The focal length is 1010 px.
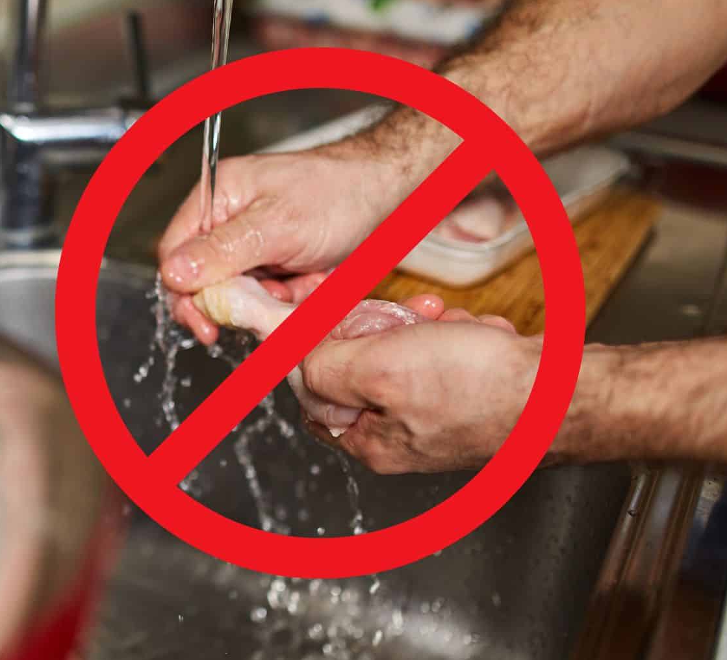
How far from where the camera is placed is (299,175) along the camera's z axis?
0.67 metres

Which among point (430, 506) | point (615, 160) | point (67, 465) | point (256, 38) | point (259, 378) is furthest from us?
point (256, 38)

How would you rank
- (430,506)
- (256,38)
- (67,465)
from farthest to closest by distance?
(256,38) → (430,506) → (67,465)

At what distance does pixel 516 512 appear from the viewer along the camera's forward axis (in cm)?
68

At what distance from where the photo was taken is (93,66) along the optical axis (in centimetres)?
111

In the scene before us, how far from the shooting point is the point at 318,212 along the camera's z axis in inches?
26.3

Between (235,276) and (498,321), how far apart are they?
6.7 inches

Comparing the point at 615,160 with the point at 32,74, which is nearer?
the point at 32,74

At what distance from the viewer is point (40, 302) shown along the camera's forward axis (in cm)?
86

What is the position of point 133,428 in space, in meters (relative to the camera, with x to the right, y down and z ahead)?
(-0.18, 0.08, 0.78)

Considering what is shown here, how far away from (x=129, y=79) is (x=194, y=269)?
0.61 m

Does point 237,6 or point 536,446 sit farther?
point 237,6

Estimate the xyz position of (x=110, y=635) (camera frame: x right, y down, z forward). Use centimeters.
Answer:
(-19, 23, 75)

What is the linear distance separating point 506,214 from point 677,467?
0.33m

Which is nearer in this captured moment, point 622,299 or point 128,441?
point 128,441

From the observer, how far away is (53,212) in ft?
2.85

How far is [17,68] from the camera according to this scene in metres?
0.81

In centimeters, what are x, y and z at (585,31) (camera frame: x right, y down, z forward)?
(17, -23, 76)

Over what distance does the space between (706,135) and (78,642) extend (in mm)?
922

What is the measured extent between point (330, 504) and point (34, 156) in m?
0.37

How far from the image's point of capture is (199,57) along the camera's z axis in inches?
48.6

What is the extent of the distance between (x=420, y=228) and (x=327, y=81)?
0.31ft

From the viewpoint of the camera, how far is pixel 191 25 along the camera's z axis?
48.8 inches
